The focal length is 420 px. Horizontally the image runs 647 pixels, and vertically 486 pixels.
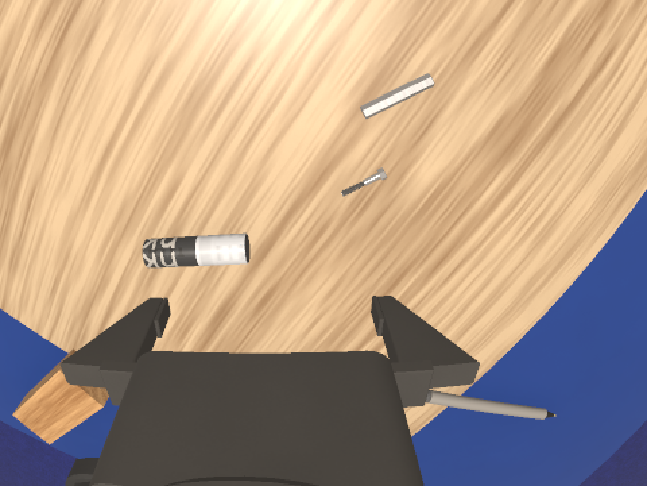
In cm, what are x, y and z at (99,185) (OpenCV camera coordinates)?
(-10.8, -2.8, 18.4)

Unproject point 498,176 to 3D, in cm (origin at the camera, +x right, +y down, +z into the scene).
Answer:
(8.3, -3.1, 18.9)

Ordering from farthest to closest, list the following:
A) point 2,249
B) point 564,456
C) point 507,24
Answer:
point 564,456
point 2,249
point 507,24

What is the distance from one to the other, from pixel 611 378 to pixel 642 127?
18.4cm

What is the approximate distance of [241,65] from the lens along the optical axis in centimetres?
16.5

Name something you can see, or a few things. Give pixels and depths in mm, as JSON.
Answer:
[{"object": "pen", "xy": [487, 405], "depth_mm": 246}, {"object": "battery", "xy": [197, 250], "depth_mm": 186}, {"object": "block", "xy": [58, 405], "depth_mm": 222}, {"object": "bolt", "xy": [365, 181], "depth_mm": 185}]

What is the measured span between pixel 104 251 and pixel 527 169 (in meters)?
0.217

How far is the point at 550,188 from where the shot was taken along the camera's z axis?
0.632ft

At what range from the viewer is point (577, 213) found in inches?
7.83

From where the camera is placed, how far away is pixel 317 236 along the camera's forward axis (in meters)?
0.200

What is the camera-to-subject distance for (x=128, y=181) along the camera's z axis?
0.184 metres

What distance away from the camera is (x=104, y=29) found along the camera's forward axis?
0.503ft

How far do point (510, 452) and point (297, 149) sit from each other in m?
0.278

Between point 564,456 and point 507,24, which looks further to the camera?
point 564,456

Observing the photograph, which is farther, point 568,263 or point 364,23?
point 568,263

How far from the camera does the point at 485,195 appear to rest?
19.3 cm

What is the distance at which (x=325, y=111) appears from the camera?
0.175 metres
